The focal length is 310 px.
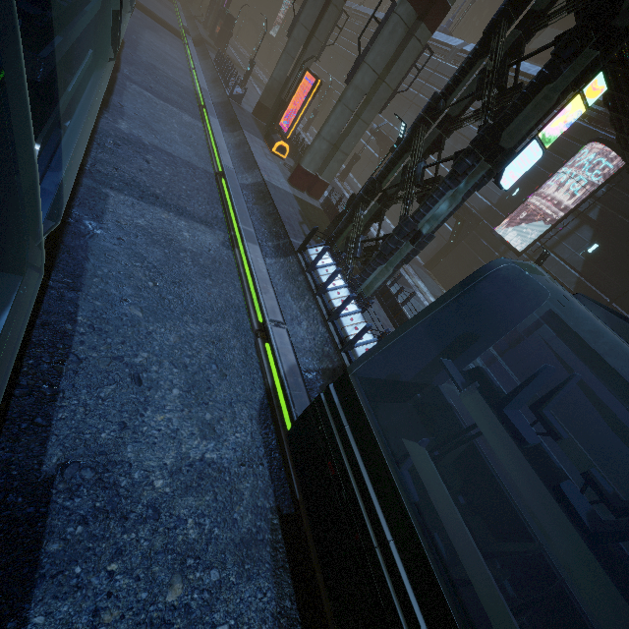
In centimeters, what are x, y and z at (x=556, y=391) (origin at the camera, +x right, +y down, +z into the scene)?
(328, 105, 426)

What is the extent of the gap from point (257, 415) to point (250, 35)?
316ft

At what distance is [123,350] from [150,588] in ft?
13.5

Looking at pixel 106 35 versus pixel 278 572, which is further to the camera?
pixel 106 35

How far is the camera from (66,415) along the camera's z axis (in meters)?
5.22

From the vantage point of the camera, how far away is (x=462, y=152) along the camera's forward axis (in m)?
8.68

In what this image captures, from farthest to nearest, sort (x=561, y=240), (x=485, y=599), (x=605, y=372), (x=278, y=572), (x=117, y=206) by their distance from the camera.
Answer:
(x=561, y=240), (x=605, y=372), (x=117, y=206), (x=278, y=572), (x=485, y=599)

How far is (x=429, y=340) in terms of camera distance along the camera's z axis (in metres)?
4.82

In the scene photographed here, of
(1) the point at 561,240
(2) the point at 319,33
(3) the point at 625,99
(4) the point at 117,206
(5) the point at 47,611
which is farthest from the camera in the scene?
(2) the point at 319,33

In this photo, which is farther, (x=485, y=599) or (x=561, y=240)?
(x=561, y=240)

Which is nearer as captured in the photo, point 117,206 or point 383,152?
point 117,206

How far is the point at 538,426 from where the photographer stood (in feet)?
49.3

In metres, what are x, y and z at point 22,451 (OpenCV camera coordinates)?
(-4.28, 2.01, 4.60)

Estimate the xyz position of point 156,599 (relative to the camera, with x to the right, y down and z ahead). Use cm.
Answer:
(-220, 398, 439)

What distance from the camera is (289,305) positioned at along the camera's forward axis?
10805 millimetres

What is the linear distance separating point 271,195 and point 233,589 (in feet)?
46.4

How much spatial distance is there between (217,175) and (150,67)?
1336 centimetres

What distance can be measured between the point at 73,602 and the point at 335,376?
254 inches

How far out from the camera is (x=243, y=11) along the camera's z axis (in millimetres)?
75500

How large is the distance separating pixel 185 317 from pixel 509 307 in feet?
23.5

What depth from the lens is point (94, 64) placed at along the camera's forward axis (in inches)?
316

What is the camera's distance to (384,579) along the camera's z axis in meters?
3.80

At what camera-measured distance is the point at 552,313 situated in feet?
57.9
